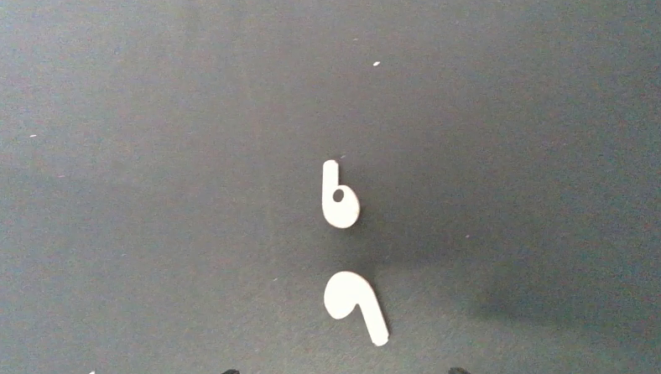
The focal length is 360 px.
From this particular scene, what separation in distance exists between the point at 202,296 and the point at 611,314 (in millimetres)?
167

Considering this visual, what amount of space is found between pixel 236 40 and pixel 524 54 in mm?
149

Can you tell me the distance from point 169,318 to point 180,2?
19.2 centimetres

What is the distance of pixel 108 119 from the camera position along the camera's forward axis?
23.1 centimetres

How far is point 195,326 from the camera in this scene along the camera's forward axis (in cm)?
17.5

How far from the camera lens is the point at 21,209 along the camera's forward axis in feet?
0.80

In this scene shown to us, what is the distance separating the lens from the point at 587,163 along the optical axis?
13.2 cm

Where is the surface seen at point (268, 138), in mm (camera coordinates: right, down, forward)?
(-32, -24, 185)

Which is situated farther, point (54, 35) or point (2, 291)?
point (54, 35)

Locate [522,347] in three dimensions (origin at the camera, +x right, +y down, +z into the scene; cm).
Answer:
(6.8, 5.7, 12.6)

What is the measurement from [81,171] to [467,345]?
9.41 inches

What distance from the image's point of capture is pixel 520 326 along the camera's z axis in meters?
0.13

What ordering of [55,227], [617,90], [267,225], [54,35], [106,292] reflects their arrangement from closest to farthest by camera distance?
[617,90], [267,225], [106,292], [55,227], [54,35]

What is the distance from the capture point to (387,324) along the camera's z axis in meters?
0.14

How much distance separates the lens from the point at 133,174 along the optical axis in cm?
21.2

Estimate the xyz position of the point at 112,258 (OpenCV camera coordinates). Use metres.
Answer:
(-0.122, 0.040, 0.203)

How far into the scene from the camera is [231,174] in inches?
7.39

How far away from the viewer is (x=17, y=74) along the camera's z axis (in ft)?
0.93

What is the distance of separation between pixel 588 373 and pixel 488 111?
0.329 ft

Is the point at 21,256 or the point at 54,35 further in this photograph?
the point at 54,35

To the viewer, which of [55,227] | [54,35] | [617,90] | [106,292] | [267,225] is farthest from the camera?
[54,35]

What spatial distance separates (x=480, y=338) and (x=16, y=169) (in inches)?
12.15

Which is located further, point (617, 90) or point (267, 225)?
point (267, 225)
